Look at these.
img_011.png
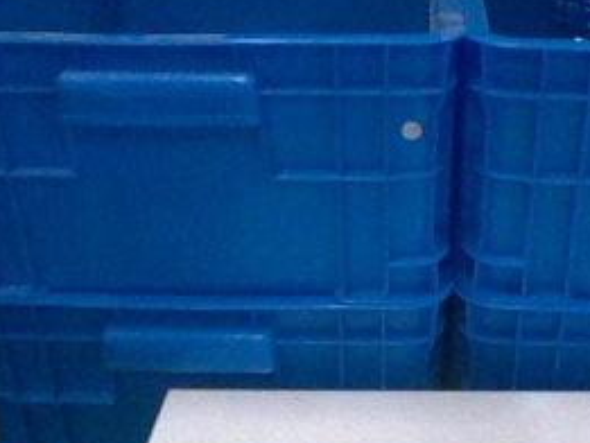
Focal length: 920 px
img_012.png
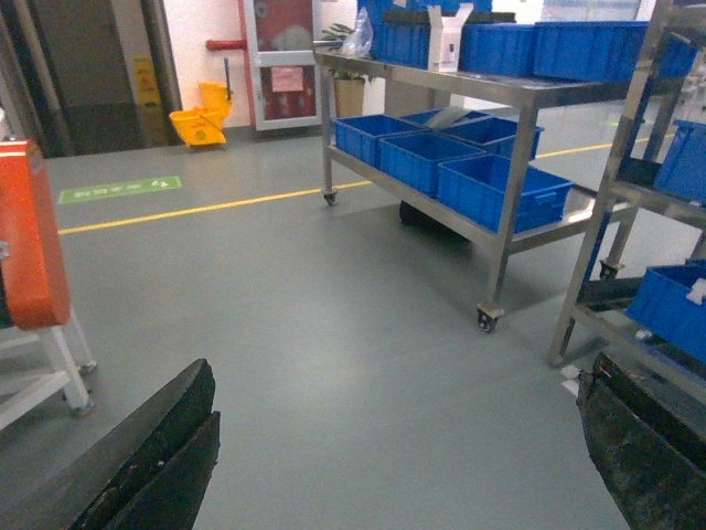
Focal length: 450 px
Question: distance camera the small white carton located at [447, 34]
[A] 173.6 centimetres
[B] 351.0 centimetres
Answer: A

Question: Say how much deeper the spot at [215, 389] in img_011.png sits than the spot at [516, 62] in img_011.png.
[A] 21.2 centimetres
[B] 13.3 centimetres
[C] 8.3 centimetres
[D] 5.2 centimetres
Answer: C

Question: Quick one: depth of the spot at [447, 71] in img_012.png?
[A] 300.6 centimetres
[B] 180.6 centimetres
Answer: B

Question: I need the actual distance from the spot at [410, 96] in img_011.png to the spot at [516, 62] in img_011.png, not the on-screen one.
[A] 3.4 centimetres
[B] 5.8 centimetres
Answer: B

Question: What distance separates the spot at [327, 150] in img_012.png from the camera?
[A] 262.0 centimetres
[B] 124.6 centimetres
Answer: A

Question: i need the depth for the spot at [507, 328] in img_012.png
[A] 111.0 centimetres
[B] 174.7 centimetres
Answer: B

